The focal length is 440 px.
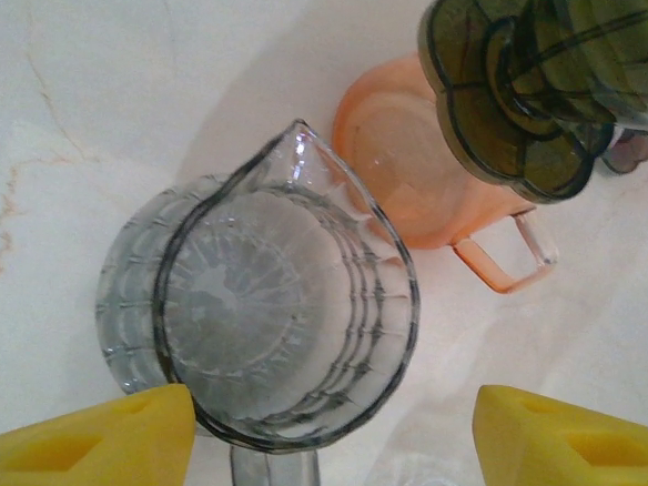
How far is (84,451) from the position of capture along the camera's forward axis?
72 mm

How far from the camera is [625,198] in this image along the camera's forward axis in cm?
33.3

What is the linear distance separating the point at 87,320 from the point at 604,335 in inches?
12.81

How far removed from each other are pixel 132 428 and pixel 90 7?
196mm

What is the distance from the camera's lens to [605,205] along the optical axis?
1.058 ft

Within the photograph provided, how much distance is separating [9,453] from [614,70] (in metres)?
0.15

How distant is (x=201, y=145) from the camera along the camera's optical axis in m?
0.21

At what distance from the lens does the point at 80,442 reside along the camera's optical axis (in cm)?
7.1

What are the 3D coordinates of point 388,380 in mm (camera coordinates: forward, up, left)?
(129, -41, -19)

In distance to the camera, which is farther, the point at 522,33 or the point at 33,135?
the point at 33,135

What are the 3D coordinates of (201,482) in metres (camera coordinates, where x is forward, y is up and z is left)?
(0.190, -0.105, 0.054)

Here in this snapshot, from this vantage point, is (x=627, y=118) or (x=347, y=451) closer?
(x=627, y=118)

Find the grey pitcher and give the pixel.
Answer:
[272, 323]

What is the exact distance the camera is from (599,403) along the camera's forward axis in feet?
0.97

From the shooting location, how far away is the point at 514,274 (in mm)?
277

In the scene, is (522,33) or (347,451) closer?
(522,33)

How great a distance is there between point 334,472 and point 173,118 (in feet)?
0.62

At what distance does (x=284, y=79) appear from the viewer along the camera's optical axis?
228mm
